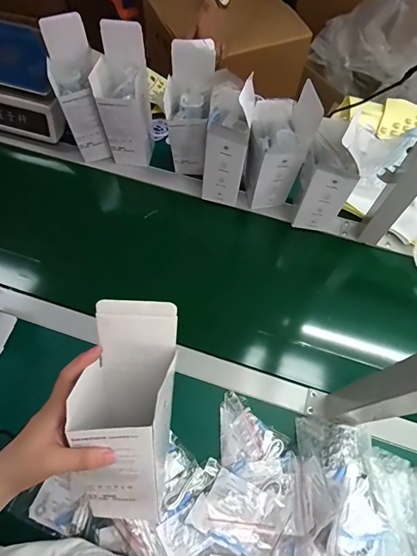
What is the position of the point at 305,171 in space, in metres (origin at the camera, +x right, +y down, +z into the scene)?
(0.183, -0.202, 0.674)

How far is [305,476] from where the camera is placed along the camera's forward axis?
0.477 metres

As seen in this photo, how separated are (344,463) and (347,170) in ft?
1.368

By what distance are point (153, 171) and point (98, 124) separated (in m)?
0.151

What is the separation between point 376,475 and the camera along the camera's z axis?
45.5cm

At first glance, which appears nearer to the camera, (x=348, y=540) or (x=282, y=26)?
(x=348, y=540)

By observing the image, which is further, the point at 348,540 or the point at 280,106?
the point at 280,106

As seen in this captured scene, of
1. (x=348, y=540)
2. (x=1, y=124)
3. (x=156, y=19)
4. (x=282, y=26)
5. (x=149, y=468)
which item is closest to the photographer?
(x=149, y=468)

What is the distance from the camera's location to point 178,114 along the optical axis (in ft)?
2.025

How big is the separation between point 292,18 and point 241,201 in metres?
0.644

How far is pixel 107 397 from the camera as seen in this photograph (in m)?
0.353

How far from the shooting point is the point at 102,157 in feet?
2.504

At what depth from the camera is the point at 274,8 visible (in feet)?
3.243

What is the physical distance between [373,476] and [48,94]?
0.831 m

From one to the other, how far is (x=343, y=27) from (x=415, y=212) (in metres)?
1.127

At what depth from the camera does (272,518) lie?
18.18 inches

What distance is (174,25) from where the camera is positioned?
3.594 ft

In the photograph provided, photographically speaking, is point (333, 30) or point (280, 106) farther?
point (333, 30)

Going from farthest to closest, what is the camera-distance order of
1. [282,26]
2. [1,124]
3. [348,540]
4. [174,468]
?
[282,26], [1,124], [174,468], [348,540]

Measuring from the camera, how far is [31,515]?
47.7 centimetres

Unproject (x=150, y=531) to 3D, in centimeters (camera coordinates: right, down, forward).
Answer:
(-7.5, 32.5, 45.5)

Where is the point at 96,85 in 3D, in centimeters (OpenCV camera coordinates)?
(-19.6, -33.7, 62.2)

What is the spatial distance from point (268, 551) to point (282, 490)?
0.236 ft
